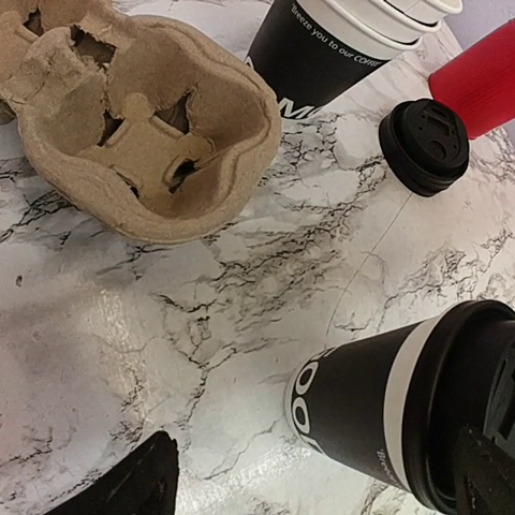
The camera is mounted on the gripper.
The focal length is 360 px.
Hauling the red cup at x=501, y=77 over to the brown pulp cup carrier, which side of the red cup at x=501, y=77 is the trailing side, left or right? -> right
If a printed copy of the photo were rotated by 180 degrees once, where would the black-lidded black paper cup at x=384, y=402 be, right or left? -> left
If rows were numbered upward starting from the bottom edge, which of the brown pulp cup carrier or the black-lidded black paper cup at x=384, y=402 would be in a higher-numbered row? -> the brown pulp cup carrier
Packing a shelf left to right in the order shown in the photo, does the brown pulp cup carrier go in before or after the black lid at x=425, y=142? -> before
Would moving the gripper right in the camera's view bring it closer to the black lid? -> yes
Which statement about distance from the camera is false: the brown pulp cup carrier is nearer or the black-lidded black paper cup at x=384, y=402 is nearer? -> the brown pulp cup carrier is nearer
